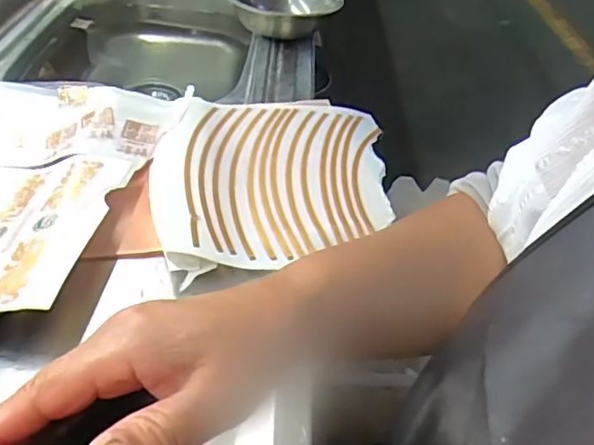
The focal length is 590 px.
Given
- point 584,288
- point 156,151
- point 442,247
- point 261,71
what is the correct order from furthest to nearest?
1. point 261,71
2. point 156,151
3. point 442,247
4. point 584,288

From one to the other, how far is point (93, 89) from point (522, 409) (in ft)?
1.815

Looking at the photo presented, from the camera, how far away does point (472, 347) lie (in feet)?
0.854

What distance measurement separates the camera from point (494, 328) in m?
0.247

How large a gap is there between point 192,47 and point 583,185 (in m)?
0.796

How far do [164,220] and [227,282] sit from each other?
89 mm

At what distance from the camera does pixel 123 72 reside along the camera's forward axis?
0.967 m

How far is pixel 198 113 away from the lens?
60.4 centimetres

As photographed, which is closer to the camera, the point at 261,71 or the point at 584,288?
the point at 584,288

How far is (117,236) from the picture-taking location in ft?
1.536

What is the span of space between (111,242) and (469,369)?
0.306 metres

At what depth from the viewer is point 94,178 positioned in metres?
0.492

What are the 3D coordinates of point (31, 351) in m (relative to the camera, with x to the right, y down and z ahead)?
(-0.175, 0.085, 0.388)

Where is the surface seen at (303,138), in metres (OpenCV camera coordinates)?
(0.006, -0.083, 0.580)

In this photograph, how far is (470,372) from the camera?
251 millimetres

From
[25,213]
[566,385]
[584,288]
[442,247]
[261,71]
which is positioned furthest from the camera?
[261,71]

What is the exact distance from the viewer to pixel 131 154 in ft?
1.802

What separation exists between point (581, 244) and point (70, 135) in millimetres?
479

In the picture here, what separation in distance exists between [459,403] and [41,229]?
0.327m

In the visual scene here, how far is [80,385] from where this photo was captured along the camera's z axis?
21.8 cm

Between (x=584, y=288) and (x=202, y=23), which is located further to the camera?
(x=202, y=23)

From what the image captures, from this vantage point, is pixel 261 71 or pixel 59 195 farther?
pixel 261 71

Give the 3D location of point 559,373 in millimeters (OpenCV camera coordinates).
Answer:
(88, 50, 201)
